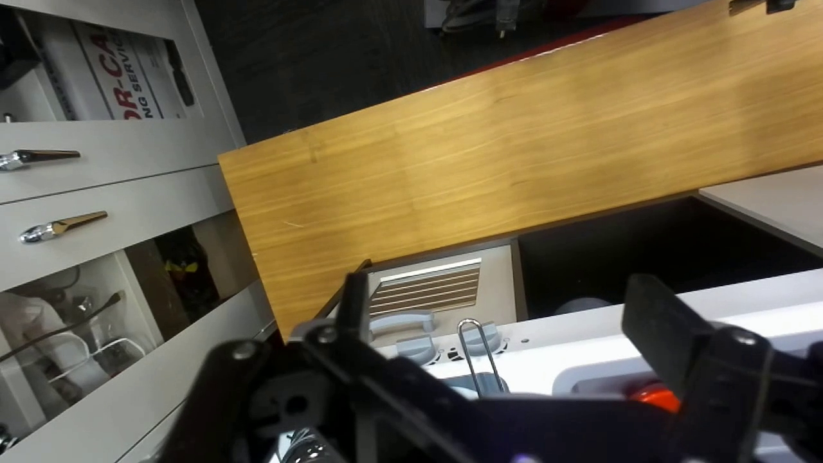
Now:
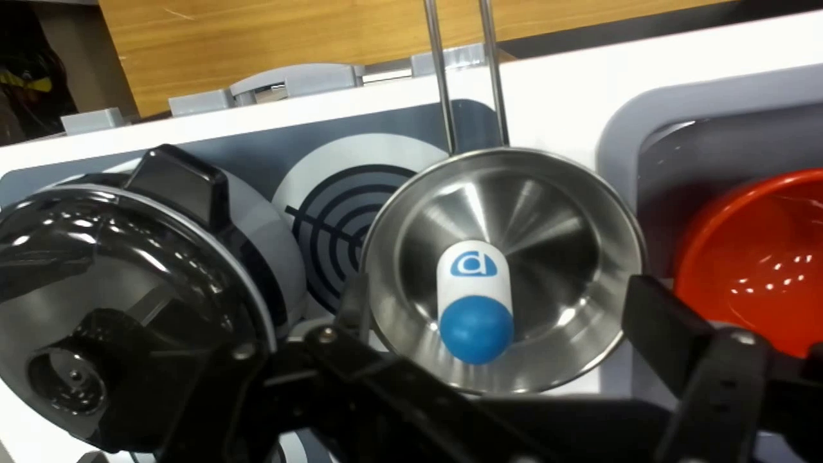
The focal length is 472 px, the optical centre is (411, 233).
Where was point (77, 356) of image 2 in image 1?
out of view
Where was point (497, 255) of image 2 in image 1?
hidden
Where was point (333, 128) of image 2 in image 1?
hidden
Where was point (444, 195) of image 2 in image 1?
hidden
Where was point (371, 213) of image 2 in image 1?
hidden
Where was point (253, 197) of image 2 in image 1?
hidden
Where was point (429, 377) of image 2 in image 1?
on the gripper
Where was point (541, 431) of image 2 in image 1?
on the gripper
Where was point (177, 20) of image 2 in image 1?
[292, 228]
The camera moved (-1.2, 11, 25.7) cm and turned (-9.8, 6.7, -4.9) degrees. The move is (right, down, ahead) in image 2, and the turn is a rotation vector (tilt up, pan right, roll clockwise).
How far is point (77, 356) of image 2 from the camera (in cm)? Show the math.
Match in image 1: out of view, so can't triangulate
Depth ≈ 16.3 cm
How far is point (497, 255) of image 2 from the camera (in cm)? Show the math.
Match in image 1: hidden, so can't triangulate
Depth ≈ 21.2 cm
